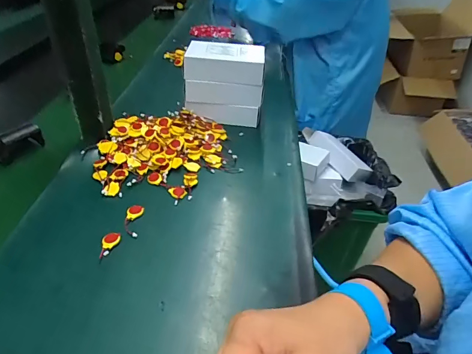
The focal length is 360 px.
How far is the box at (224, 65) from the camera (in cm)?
63.0
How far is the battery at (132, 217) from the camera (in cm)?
44.4
